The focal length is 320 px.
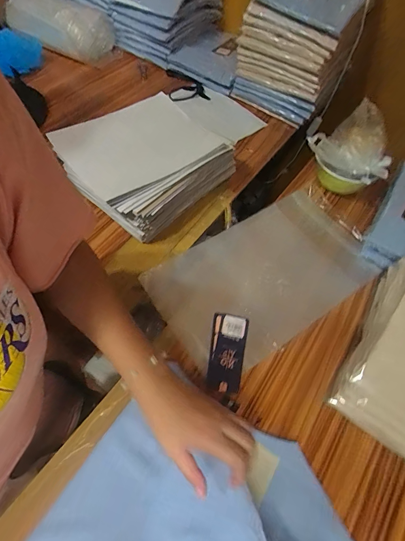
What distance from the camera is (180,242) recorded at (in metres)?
0.591

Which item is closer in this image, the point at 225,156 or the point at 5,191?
the point at 5,191

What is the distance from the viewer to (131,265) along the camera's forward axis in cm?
55.8

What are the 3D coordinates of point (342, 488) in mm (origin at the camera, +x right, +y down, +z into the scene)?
(184, 285, 415)

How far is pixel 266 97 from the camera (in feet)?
2.679

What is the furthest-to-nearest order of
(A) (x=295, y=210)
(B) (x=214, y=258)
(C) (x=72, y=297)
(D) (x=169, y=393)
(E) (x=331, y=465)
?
(A) (x=295, y=210)
(B) (x=214, y=258)
(E) (x=331, y=465)
(C) (x=72, y=297)
(D) (x=169, y=393)

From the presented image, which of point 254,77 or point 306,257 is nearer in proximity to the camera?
point 306,257

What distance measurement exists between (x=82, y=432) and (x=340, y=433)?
1.136 feet

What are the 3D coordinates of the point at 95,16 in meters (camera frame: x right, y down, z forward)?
(-0.309, -0.732, 0.916)

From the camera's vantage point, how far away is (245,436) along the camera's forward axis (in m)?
0.323

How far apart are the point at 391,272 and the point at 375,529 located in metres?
0.353

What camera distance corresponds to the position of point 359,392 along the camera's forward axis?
386mm

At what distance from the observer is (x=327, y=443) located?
43.9cm

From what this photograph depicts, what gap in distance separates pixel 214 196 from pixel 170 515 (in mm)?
519

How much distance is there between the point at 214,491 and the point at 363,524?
19.4cm

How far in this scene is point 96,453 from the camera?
0.397 meters

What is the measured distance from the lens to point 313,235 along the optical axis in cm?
63.5

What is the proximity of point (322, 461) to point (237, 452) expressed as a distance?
196 millimetres

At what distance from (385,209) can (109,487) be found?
60.3cm

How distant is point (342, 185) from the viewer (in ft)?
2.106

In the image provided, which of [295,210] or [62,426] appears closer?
[62,426]

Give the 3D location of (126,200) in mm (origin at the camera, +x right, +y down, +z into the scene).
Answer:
(-122, -111, 506)

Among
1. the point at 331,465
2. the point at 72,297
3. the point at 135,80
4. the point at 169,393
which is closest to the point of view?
the point at 169,393
